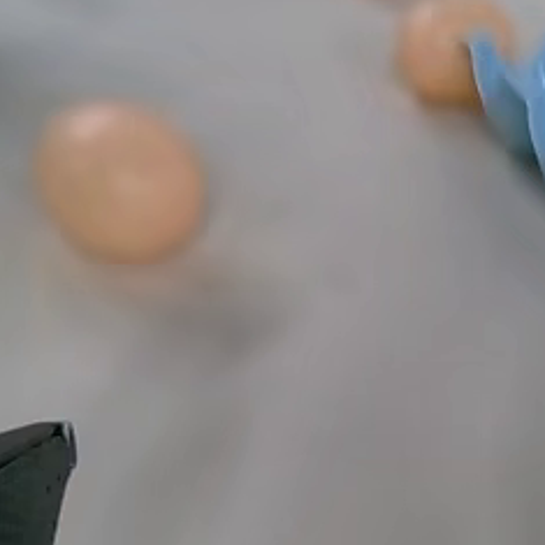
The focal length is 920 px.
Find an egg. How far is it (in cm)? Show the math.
Position in the image: (117, 168)
Edges: (38, 183), (202, 183)
Size in the image = 202 - 38 = 164 px
Real size ≈ 4.4 cm
Distance from the camera = focal length × real size / size in the image = 920 × 4.4 / 164 = 24.7 cm
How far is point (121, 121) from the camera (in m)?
0.245
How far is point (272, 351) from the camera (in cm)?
23.8
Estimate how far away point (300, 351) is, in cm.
23.9
